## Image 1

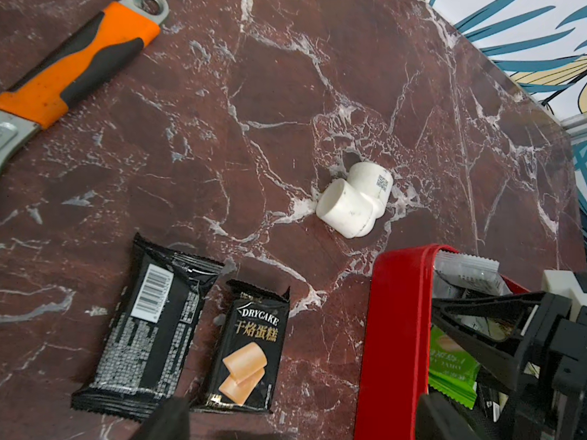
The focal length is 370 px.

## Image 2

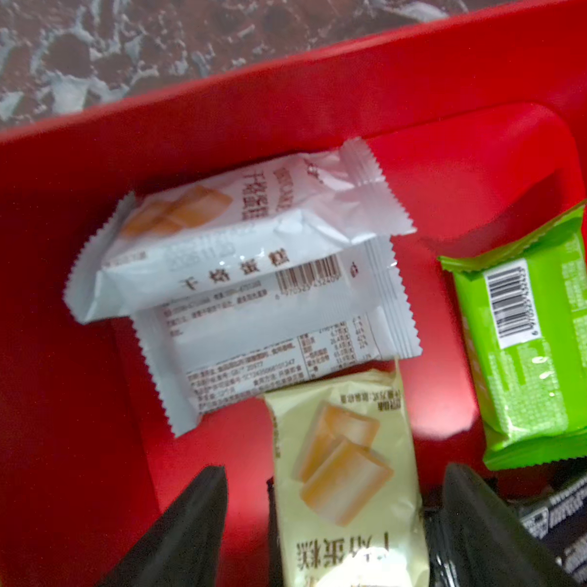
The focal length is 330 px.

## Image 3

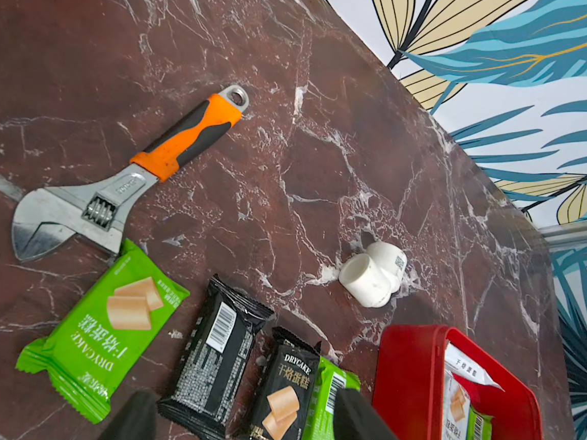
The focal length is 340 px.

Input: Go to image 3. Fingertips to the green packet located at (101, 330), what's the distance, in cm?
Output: 12.1 cm.
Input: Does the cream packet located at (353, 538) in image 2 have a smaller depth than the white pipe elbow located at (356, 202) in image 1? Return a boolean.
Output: True
